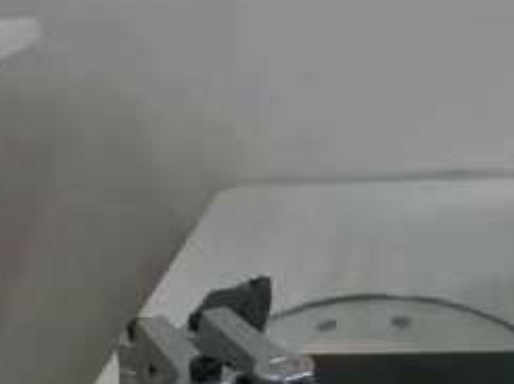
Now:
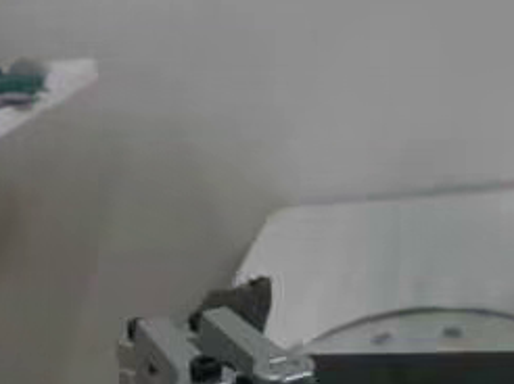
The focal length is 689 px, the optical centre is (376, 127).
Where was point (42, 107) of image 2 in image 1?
out of view
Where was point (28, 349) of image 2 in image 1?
out of view
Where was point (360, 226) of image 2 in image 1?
[310, 209]
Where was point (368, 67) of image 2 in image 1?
[327, 46]
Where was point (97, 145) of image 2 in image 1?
[37, 112]
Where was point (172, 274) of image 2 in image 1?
[111, 251]
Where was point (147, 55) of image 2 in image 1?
[95, 20]
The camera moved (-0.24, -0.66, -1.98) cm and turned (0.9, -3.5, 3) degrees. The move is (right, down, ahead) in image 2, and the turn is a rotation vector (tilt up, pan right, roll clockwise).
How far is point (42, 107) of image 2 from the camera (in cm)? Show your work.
Same point in image 1: out of view, so can't triangulate
Estimated depth ≈ 54.3 cm
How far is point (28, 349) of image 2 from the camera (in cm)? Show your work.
Same point in image 1: out of view, so can't triangulate
Estimated depth ≈ 89.9 cm
